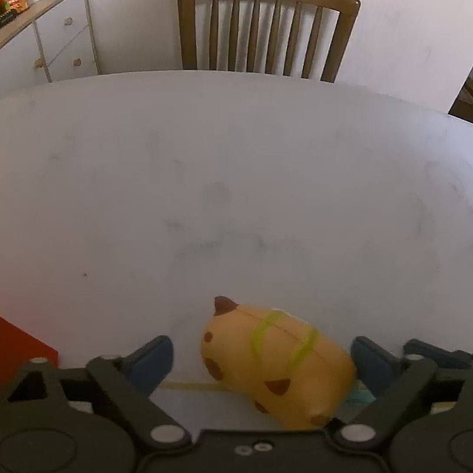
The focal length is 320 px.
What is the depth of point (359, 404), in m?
0.164
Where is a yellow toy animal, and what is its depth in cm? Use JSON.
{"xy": [296, 375], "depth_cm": 12.6}
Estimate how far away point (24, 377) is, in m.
0.075
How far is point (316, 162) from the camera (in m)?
0.249
